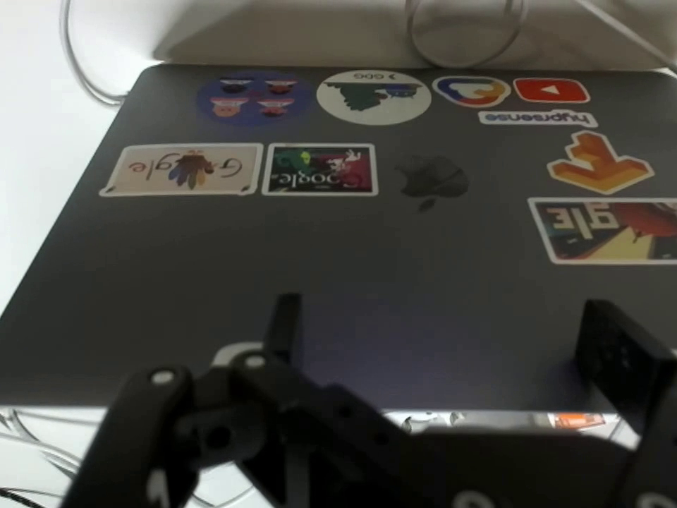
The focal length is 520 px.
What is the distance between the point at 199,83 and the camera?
0.279 meters

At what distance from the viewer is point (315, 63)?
0.309m

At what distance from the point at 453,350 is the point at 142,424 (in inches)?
3.98

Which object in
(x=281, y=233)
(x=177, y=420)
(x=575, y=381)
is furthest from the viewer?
(x=281, y=233)

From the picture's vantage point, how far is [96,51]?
12.06 inches

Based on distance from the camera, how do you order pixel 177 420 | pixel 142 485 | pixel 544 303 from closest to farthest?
pixel 142 485 → pixel 177 420 → pixel 544 303

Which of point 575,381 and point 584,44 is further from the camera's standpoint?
point 584,44

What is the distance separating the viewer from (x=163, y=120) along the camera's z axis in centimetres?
25.3

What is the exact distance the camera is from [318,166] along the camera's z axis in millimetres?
229

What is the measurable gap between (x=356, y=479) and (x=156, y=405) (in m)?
0.042

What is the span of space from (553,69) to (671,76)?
64 millimetres

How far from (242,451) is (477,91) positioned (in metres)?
0.231

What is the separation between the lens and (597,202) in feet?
0.704

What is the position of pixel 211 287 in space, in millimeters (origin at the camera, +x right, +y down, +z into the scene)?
(-44, 12, 181)

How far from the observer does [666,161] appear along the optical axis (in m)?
0.236

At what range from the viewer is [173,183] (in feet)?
0.719

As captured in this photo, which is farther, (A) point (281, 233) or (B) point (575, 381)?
(A) point (281, 233)

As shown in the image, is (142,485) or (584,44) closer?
(142,485)

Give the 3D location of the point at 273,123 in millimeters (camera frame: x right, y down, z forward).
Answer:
(-31, -64, 253)

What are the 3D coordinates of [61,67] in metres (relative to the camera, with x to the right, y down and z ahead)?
(-0.166, -0.111, 0.312)

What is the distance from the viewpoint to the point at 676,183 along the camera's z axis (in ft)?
0.737

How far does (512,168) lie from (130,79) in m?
0.231

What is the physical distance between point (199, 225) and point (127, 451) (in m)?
0.125
